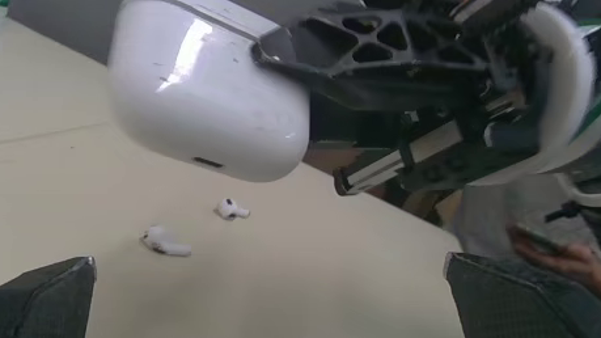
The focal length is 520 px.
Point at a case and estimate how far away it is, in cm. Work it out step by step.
Position in the image: (207, 81)
Edge pixels: (110, 48), (309, 110)
Size in the image = √((309 − 110)² + (110 − 48)²) = 208 px
Real size ≈ 4.9 cm
Distance = focal length × real size ÷ size in the image = 520 × 4.9 ÷ 208 = 12.2 cm
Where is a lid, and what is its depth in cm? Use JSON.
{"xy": [197, 0], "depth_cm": 12.1}
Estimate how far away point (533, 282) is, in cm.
7.5
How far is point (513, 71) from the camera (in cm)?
14.9
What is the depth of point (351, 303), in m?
0.355
